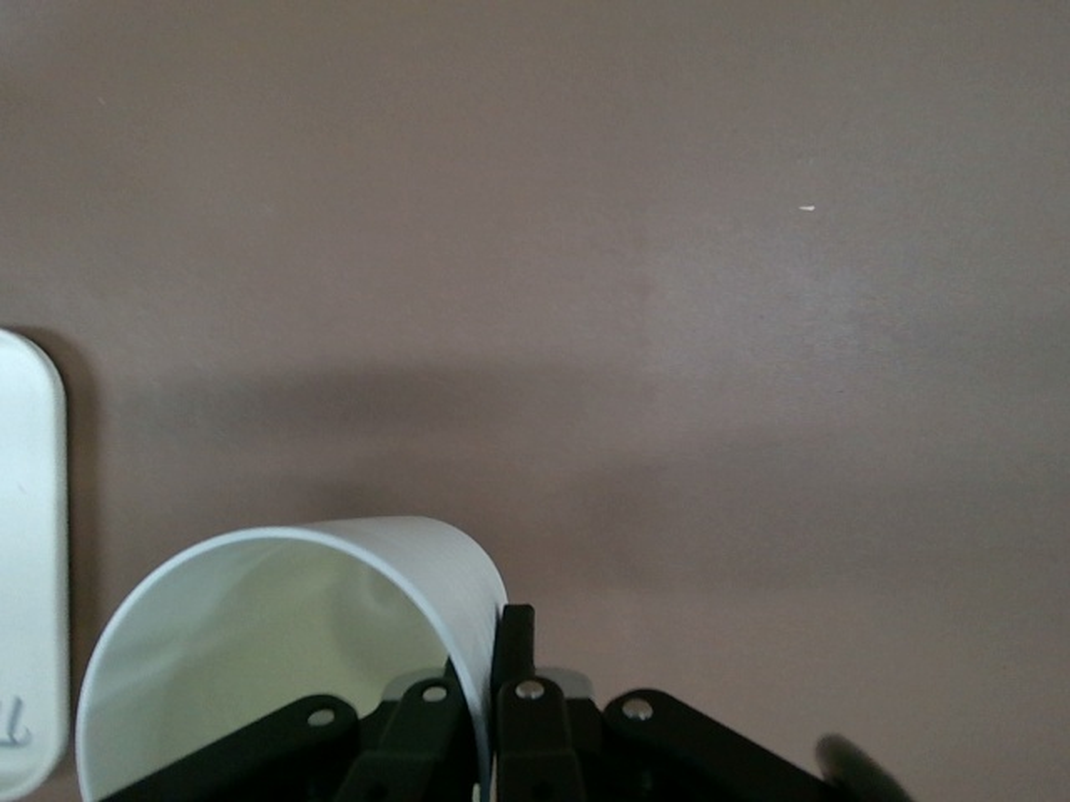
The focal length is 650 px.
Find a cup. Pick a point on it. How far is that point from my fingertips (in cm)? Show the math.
Where the fingertips would meet: pixel (496, 639), depth ~ 16.4 cm
Cup: pixel (261, 619), depth ~ 17.2 cm
Forward = object depth - fingertip depth = 17.2 - 16.4 = 0.8 cm
Right of the fingertips ~ -6.3 cm
Down from the fingertips ~ -0.2 cm
Straight-line distance = sqrt(forward**2 + right**2 + down**2) = sqrt(0.8**2 + (-6.3)**2 + (-0.2)**2) = 6.4 cm
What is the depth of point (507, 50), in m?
0.283
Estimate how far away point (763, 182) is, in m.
0.284
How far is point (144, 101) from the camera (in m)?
0.288
